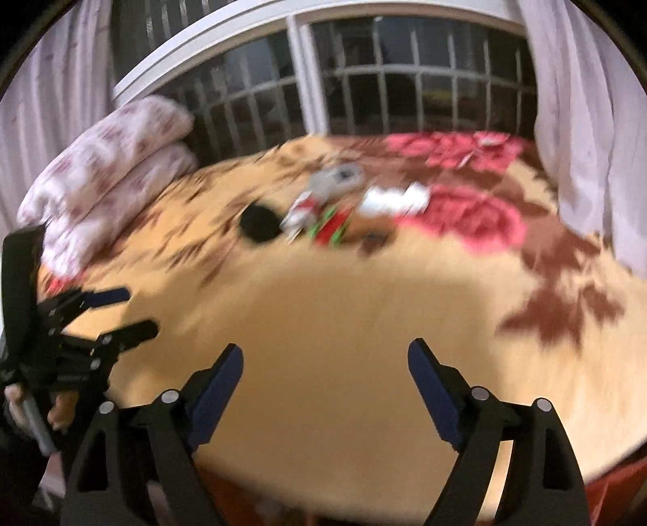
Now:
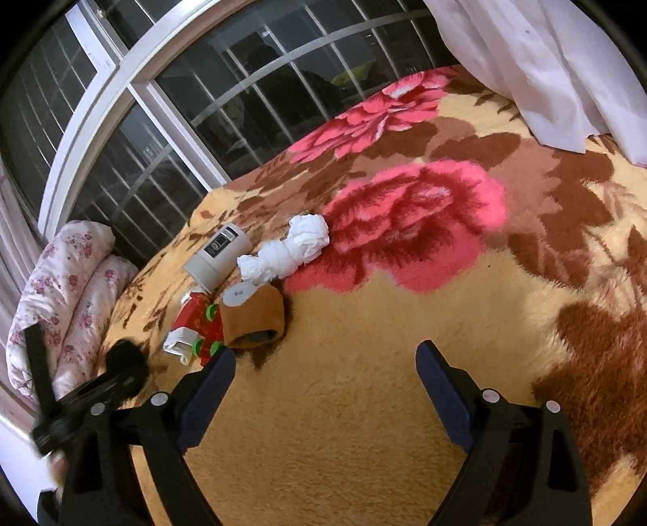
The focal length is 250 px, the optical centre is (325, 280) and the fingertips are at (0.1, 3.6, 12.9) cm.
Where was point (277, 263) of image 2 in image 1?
[394, 206]
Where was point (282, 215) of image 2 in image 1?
[383, 179]
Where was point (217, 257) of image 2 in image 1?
[339, 184]
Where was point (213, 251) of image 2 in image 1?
[337, 179]
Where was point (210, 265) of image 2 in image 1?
[334, 187]
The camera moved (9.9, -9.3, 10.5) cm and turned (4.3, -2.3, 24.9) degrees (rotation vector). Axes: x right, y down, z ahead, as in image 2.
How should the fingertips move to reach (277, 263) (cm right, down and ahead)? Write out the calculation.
Same point in image 1: (394, 206)
Lens distortion: small
Without the rotation = (394, 206) rotated by (-4.3, 2.3, -24.9) degrees = (370, 201)
Disparity in x = 370 - 277 = 93 px
Pixels from centre = 370 - 325 = 45 px
Depth = (focal length * move right - pixels from centre * move ahead) / disparity = (250 * 9.9 - 45 * 10.5) / 93 = (2475 - 472.5) / 93 = 2002.5 / 93 = 21.5 cm
Right of the camera ≈ -4.3 cm
Down from the camera ≈ -1.5 cm
From the fingertips = (right, down, depth) - fingertips = (-4.3, -1.5, 21.5) - (0.1, 3.6, 12.9) = (-4.4, -5.1, 8.6) cm
Between the fingers? no
